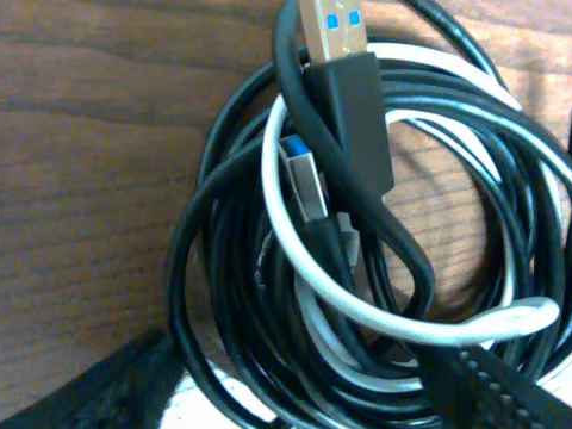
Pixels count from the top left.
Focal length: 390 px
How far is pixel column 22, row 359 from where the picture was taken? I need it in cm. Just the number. 9.0
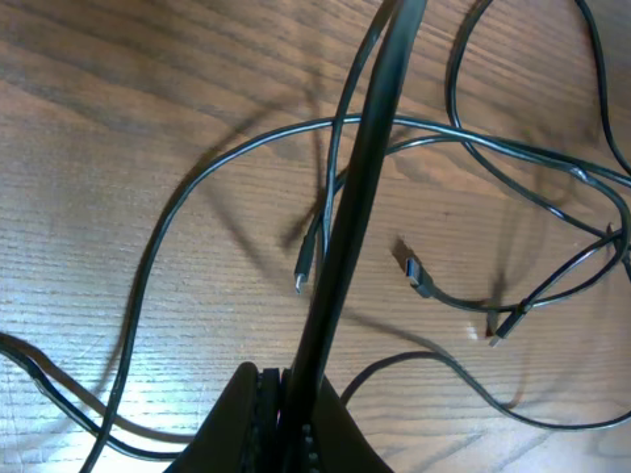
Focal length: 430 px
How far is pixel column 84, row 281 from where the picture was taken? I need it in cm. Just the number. 18.6
